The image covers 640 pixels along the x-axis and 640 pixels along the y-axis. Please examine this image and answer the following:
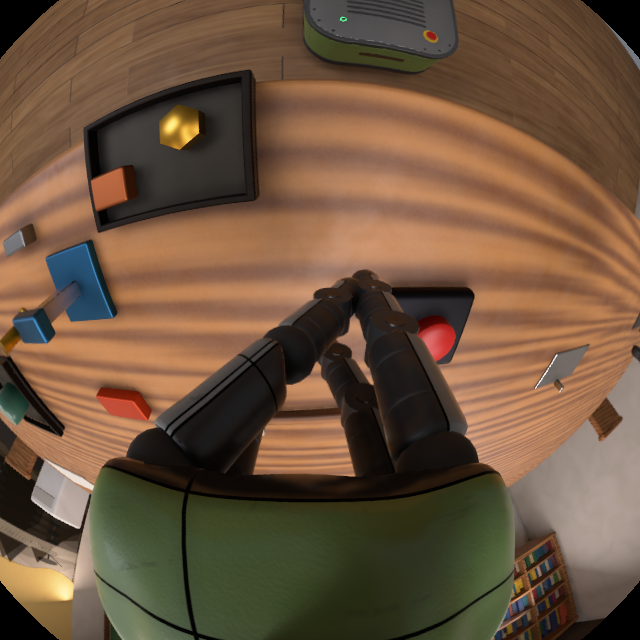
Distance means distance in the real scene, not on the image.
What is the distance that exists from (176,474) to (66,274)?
0.974 ft

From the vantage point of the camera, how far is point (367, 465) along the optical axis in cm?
7.4

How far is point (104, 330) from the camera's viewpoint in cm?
22.6

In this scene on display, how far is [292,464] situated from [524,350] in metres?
0.467

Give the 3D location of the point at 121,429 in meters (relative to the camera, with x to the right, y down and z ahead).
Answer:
(-0.400, 0.221, 0.355)

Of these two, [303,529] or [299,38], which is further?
[299,38]

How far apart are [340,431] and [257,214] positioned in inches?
12.91

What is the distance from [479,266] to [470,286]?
0.024 metres

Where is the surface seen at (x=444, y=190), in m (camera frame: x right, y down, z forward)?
(0.107, -0.111, 0.175)

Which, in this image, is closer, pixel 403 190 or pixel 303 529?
pixel 303 529

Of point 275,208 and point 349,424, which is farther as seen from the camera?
point 275,208

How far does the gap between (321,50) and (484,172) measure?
739mm

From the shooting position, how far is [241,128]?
0.134 m

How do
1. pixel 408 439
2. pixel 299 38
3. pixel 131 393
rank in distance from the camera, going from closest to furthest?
pixel 408 439
pixel 131 393
pixel 299 38

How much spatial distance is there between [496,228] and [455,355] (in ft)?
0.550

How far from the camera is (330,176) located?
16.8cm

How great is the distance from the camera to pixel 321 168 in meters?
0.164

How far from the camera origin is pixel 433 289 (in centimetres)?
21.7

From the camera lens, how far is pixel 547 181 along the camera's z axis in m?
0.161

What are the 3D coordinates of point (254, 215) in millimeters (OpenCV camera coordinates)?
(-52, -83, 180)

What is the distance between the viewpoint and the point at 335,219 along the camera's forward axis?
0.616 feet

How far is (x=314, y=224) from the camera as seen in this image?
0.189 meters

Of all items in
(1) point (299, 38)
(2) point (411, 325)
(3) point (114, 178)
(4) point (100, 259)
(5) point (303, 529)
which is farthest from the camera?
(1) point (299, 38)
